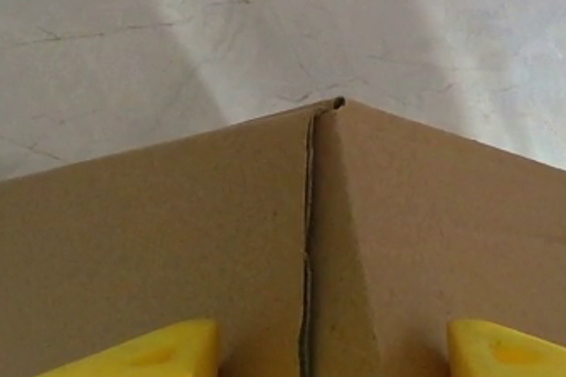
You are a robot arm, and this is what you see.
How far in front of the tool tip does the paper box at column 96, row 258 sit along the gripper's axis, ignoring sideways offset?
3.2 cm
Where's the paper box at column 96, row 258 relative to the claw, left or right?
left
